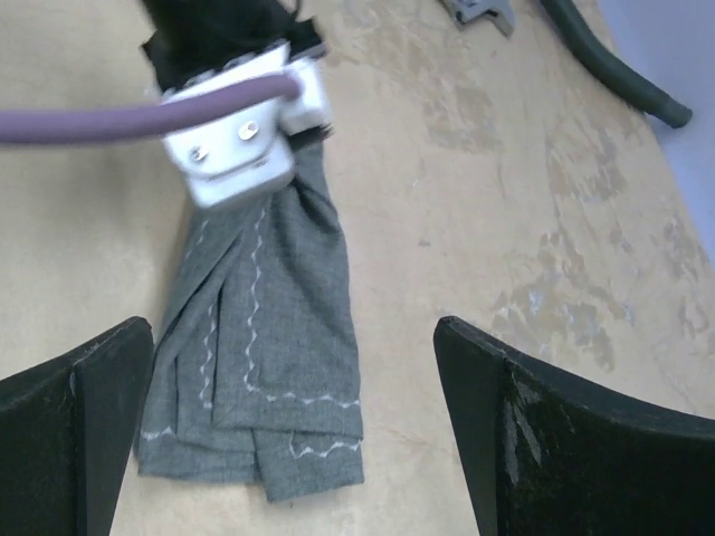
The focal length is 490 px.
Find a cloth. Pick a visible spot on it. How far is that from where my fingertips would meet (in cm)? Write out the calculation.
Where the fingertips would meet: at (293, 325), depth ≈ 15.0 cm
Cloth: at (251, 419), depth ≈ 28.5 cm
Forward = object depth - fingertip depth = 28.5 - 15.0 = 13.5 cm
Right of the fingertips ≈ -2.6 cm
Down from the fingertips ≈ 6.9 cm
Total distance = √(forward² + right² + down²) = √(13.5² + (-2.6)² + 6.9²) = 15.4 cm
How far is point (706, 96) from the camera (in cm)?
50.1
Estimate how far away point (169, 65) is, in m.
0.232
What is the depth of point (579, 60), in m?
0.521
